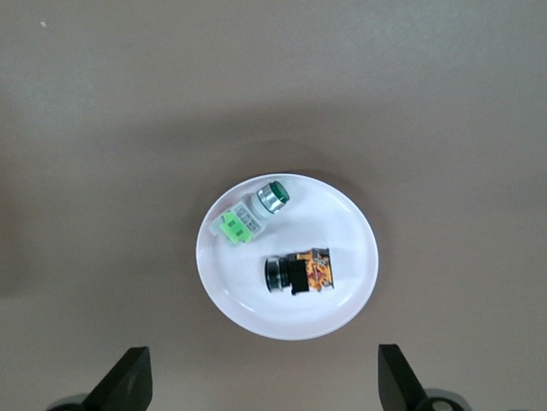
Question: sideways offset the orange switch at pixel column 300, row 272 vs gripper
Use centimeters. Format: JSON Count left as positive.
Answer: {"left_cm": -2.4}

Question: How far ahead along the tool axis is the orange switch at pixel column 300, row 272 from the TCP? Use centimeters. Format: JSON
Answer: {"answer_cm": 21.4}

